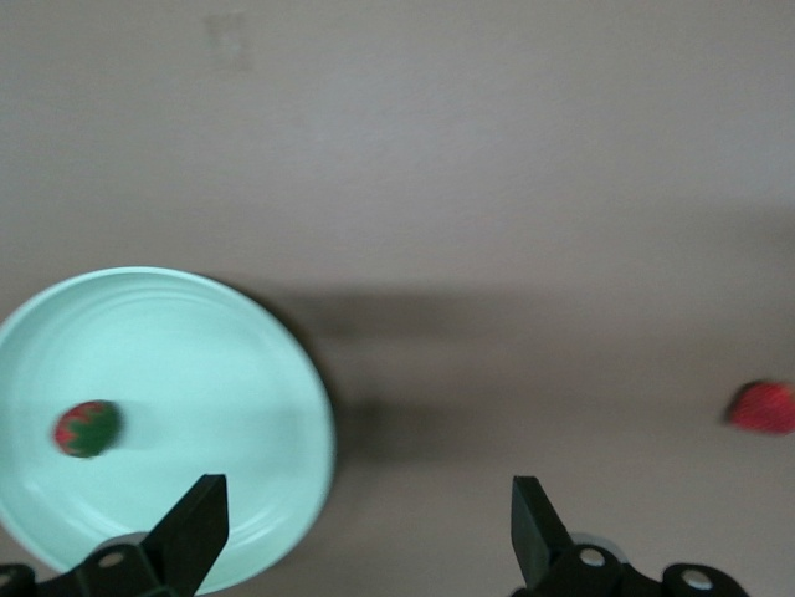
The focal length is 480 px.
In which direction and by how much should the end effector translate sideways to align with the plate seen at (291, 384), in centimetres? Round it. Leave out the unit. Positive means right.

-5

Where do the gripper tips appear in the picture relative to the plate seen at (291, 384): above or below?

below

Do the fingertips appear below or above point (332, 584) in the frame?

above

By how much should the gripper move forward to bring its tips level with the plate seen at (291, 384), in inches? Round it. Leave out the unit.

5

